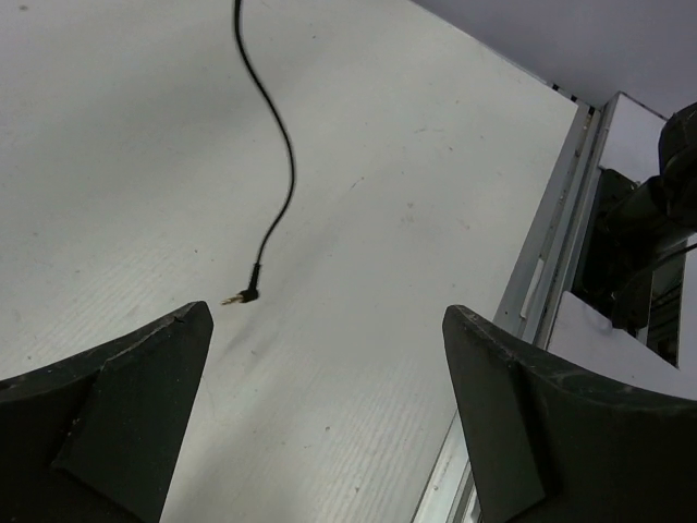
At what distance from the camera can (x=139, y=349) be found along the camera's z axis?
0.333 ft

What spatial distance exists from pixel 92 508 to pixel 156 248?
8.94 inches

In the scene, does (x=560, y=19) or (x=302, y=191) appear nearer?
(x=302, y=191)

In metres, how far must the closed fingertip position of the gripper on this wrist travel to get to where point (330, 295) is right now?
0.160

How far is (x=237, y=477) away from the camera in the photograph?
0.234 meters

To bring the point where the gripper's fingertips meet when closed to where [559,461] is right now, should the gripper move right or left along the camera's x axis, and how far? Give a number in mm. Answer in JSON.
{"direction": "right", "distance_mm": 42}

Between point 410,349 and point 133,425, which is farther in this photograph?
point 410,349

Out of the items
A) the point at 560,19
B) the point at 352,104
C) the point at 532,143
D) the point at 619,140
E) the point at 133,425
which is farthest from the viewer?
the point at 560,19

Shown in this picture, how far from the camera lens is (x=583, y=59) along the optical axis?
0.589 meters

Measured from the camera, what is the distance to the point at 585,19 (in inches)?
22.03

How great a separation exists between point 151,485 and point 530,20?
0.695m

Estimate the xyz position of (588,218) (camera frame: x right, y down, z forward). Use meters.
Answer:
(0.253, -0.048, 0.433)

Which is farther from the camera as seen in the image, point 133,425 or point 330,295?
point 330,295

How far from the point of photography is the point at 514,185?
0.434 m

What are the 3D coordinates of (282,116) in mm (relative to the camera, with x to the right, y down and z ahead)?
(-53, -137, 390)

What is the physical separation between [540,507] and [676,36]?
680 millimetres

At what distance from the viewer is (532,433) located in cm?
8.0

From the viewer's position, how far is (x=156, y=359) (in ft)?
0.358

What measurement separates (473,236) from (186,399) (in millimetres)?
307

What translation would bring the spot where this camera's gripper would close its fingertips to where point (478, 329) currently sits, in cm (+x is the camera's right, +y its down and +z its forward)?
(4.3, 0.1, -3.4)

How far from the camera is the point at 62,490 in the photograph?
0.244ft

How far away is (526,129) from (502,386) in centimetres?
47.4

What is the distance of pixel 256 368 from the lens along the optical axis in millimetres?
267

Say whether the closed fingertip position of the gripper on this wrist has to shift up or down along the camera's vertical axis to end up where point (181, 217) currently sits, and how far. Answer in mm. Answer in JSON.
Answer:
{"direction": "up", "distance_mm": 52}

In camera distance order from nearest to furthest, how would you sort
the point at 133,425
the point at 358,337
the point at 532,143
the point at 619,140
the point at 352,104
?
the point at 133,425 < the point at 358,337 < the point at 352,104 < the point at 532,143 < the point at 619,140

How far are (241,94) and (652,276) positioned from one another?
1.424 feet

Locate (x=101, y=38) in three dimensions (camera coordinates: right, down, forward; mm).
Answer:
(-213, -202, 377)
